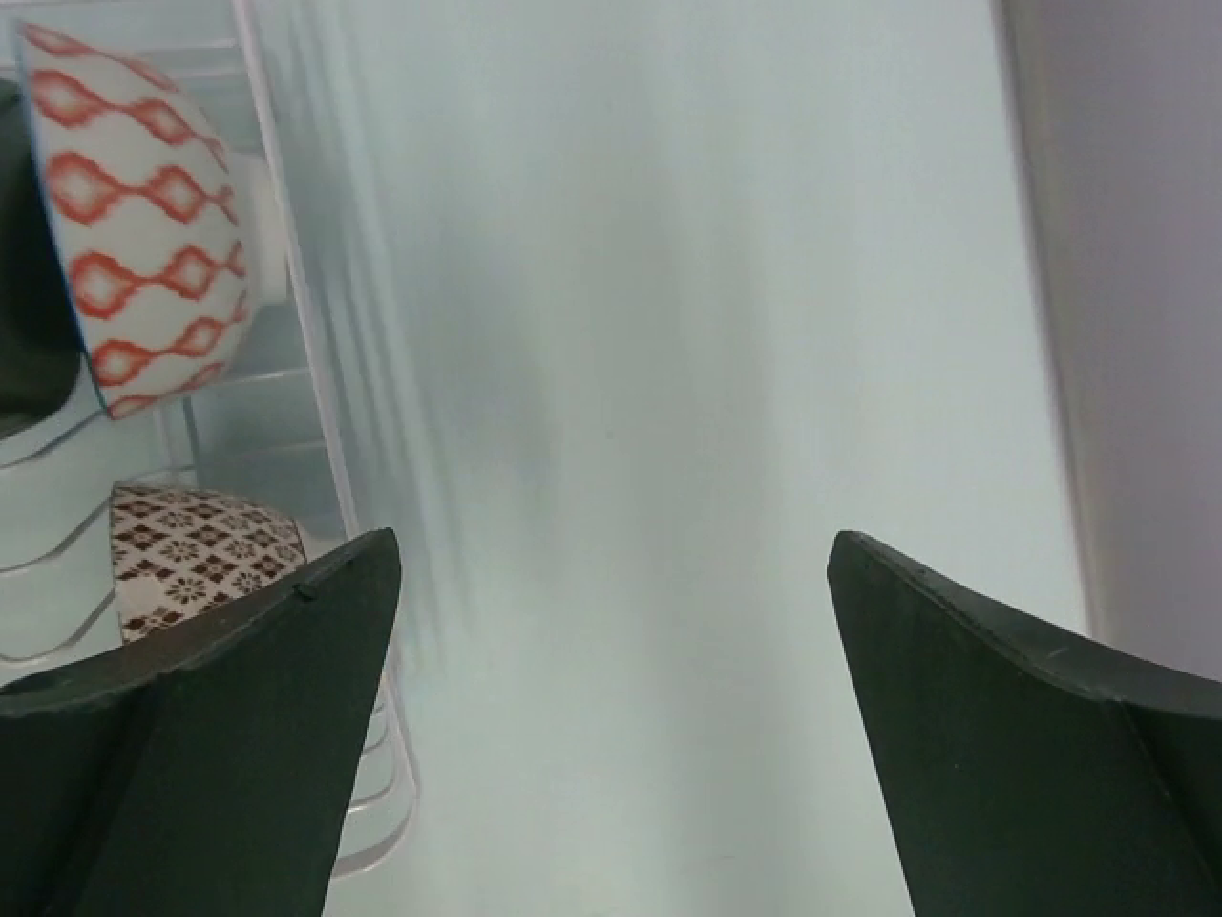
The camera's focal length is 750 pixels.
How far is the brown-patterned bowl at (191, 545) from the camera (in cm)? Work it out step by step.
Real size ≈ 4.5 cm
Opposite edges: (114, 568), (266, 506)
Apparent size = √((266 − 114)² + (568 − 506)²) = 164 px
Depth = focal length × real size ÷ apparent size = 750 × 4.5 ÷ 164 = 20.6 cm
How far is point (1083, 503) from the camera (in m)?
0.400
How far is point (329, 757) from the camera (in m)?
0.115
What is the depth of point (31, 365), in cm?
18.2
